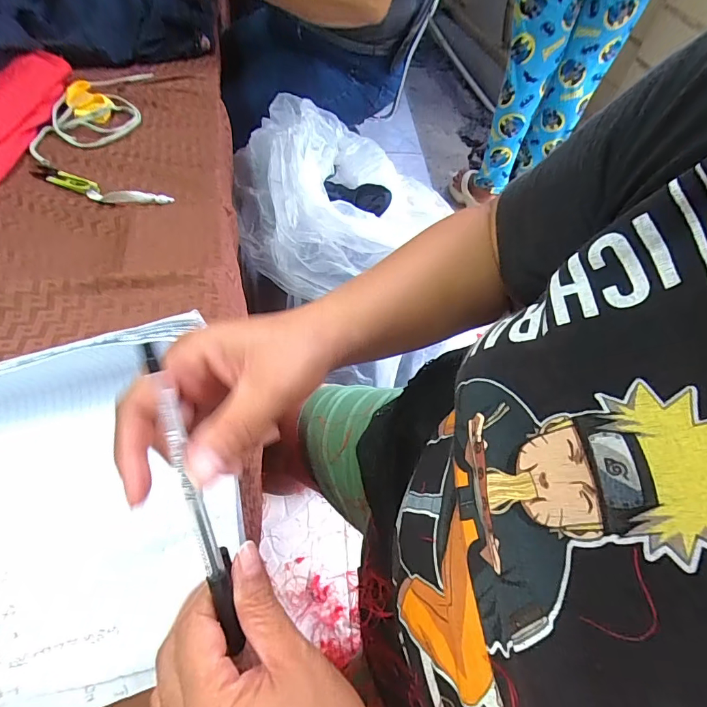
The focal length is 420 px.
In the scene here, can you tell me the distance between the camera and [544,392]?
18.4 centimetres

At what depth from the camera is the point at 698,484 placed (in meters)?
0.140

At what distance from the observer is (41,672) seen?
0.233 m

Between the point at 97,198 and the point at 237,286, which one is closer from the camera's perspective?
the point at 237,286

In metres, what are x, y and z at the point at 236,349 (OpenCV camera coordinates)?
(-0.057, -0.002, 0.204)

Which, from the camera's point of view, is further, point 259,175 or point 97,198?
point 259,175

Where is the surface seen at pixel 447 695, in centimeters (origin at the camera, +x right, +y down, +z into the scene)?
(5.0, 18.0, 22.5)

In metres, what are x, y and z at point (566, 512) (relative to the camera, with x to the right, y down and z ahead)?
(0.081, 0.060, 0.161)

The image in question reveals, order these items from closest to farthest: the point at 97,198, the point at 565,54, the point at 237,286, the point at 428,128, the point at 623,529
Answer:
the point at 623,529 < the point at 237,286 < the point at 97,198 < the point at 565,54 < the point at 428,128

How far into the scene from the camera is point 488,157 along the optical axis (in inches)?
55.69

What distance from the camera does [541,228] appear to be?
24.0 centimetres

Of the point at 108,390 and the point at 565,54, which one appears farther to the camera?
the point at 565,54

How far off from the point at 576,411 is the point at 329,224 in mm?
468

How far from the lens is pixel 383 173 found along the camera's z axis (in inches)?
33.21

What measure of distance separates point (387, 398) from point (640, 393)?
1.216 ft

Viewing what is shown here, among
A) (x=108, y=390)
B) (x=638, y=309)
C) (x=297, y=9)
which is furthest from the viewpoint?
(x=297, y=9)

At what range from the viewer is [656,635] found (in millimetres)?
128

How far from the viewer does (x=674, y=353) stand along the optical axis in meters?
0.158

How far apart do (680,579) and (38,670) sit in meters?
0.307

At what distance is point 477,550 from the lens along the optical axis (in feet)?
0.668

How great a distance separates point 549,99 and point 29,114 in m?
1.370

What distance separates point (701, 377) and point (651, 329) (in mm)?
24

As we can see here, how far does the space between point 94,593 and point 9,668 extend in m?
0.049
